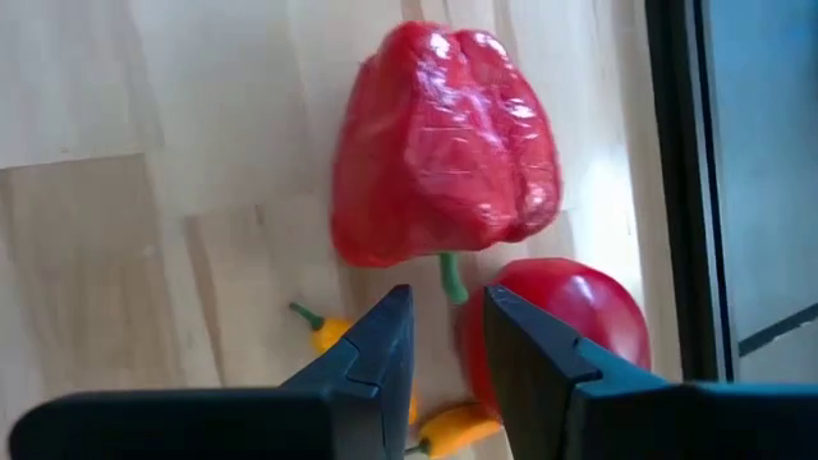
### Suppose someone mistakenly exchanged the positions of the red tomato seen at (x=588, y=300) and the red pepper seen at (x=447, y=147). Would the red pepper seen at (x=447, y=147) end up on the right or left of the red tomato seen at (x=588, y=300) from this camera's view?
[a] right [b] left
a

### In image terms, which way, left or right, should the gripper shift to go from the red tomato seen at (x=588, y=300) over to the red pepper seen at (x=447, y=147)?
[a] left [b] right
a

